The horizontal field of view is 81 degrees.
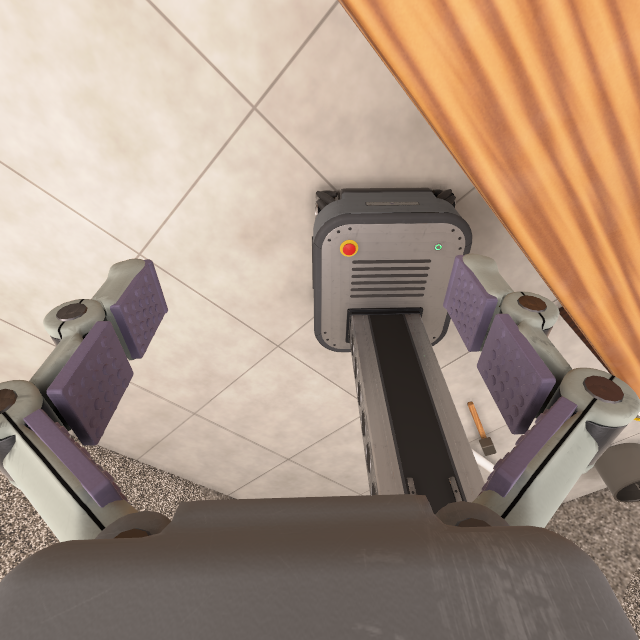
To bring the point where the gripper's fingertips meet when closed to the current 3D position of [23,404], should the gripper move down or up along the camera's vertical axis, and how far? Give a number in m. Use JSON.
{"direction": "down", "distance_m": 0.032}

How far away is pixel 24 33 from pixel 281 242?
777 mm

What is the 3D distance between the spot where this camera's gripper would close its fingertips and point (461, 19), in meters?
0.228

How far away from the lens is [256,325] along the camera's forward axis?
143.5cm

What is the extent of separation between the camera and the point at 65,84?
92.7 centimetres

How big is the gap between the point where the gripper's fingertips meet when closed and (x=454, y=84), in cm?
22.0

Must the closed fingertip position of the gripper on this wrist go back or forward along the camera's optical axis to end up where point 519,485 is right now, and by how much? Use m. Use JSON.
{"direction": "back", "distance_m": 0.068}

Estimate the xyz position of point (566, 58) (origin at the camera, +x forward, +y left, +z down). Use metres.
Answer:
(0.256, -0.169, -0.179)

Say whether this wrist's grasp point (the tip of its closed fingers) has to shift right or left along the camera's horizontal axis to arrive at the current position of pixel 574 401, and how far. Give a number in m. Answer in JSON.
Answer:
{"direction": "right", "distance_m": 0.061}

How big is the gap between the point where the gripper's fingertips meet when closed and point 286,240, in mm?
1106

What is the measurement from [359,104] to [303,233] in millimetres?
395

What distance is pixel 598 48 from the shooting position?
253 millimetres

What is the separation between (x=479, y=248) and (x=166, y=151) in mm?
1010

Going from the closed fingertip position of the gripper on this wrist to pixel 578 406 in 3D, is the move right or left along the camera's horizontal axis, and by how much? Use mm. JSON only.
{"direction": "right", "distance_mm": 62}

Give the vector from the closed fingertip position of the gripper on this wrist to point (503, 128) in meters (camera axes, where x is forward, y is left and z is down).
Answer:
(0.143, -0.144, -0.131)

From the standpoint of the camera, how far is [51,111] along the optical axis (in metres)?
0.963

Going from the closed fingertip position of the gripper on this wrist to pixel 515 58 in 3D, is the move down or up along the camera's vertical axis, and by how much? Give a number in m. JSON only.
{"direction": "up", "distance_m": 0.164}

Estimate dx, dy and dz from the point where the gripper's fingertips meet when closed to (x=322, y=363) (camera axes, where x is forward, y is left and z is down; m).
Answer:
(1.438, -0.016, 0.198)

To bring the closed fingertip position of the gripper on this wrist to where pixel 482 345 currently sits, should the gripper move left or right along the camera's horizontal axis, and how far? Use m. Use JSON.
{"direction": "right", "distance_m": 0.059}

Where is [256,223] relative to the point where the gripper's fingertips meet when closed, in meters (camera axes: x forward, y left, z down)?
(1.033, 0.194, -0.289)
